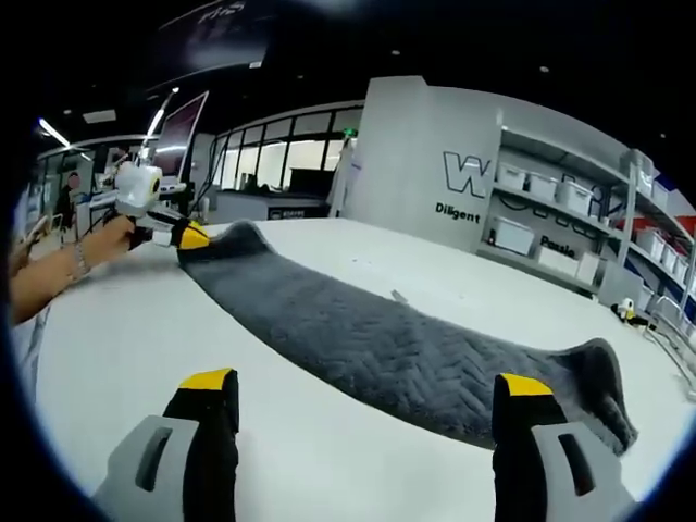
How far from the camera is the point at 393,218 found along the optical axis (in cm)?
271.7

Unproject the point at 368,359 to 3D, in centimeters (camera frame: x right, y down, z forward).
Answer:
(0.7, 8.0, 19.8)

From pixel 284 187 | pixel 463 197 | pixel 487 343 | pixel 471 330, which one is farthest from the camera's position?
pixel 284 187

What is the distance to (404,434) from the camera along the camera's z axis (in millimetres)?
130

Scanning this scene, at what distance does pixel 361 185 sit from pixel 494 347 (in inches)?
108.64

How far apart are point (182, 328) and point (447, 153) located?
9.154ft

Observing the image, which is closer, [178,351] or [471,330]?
[178,351]

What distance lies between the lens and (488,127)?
1960 millimetres

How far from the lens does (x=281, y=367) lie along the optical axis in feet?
0.57

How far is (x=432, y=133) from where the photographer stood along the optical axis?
2276 millimetres

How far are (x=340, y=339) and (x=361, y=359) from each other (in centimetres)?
3.3

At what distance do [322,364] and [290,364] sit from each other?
0.090 feet

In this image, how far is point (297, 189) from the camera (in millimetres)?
3937

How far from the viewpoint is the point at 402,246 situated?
2.451 feet

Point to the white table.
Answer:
[131,326]

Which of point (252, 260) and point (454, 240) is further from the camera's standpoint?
point (454, 240)

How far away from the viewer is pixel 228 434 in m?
0.06

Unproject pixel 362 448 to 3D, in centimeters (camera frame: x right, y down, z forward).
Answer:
(0.1, 11.4, 11.6)
